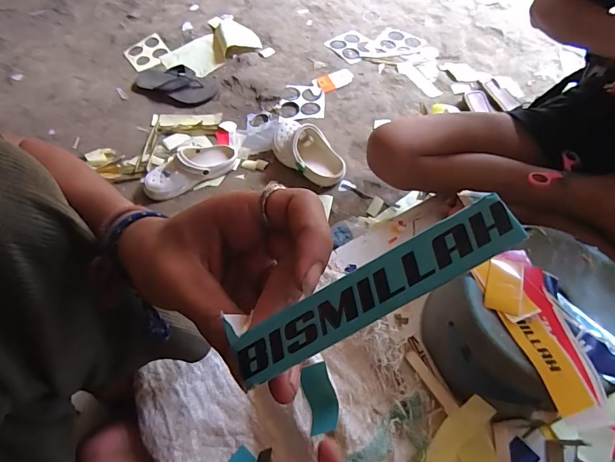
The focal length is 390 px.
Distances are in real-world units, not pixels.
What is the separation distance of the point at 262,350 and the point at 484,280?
1.412ft

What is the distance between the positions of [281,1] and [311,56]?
12.61 inches

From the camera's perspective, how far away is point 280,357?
14.4cm

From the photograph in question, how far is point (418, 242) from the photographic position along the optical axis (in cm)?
13.9

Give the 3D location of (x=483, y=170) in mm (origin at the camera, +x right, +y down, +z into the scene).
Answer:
(324, -111, 712)

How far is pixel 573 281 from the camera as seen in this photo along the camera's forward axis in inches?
20.08

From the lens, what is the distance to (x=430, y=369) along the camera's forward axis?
579mm

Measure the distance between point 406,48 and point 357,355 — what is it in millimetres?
1068

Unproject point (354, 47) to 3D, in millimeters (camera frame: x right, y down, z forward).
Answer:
(151, -590, 1239)

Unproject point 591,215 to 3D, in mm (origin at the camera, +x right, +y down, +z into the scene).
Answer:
(483, -25, 656)

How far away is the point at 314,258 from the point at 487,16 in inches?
57.92

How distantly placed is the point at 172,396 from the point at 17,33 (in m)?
1.45

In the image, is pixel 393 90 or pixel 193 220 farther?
pixel 393 90

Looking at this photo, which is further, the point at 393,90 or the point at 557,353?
the point at 393,90

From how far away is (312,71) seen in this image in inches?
46.39

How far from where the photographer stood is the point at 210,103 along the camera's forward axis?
1.15 m

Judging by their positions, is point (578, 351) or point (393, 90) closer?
point (578, 351)

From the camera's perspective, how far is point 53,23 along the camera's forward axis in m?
1.37

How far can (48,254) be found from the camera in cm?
23.1

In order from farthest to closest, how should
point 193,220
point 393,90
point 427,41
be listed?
point 427,41 > point 393,90 > point 193,220

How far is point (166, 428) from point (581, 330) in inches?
20.29

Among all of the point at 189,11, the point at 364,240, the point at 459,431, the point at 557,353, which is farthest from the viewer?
the point at 189,11

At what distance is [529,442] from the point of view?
0.54 meters
